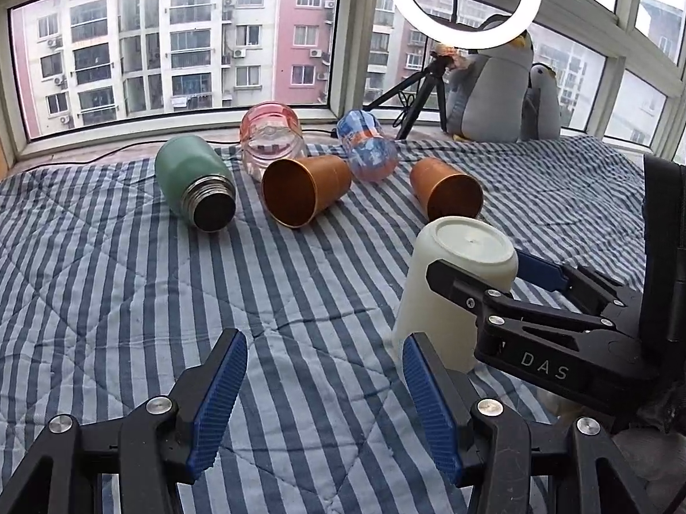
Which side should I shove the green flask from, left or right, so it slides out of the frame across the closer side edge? right
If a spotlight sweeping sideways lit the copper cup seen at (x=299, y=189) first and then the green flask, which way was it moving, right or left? left
